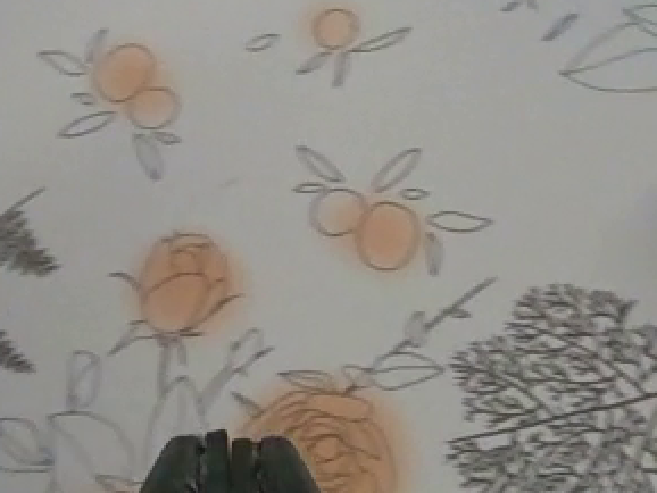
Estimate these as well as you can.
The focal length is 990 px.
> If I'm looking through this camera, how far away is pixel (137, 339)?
182 mm
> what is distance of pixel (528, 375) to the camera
178 mm
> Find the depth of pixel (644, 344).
179 mm
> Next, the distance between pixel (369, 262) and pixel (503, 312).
25 mm
